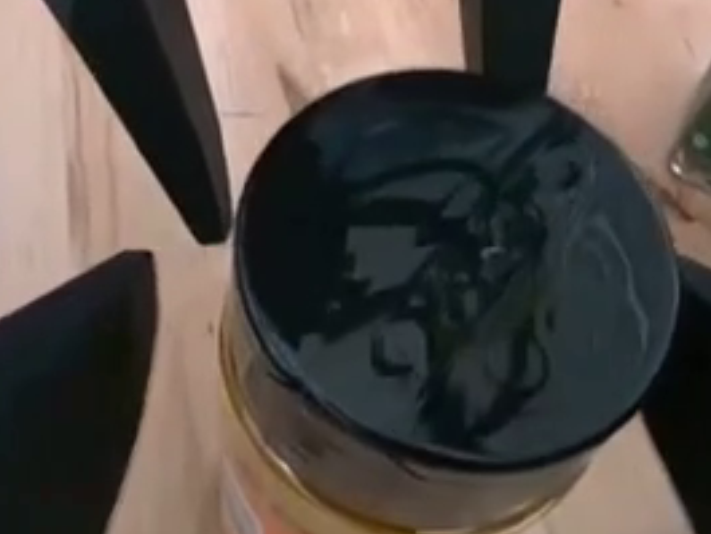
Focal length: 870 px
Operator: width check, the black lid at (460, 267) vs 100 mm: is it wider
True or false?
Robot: False
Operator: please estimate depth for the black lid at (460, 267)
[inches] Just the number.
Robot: 3.0
